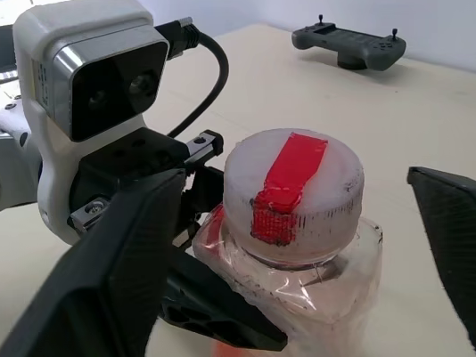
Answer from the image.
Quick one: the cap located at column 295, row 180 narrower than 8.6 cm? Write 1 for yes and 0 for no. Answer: 1
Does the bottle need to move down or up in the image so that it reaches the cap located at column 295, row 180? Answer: Up
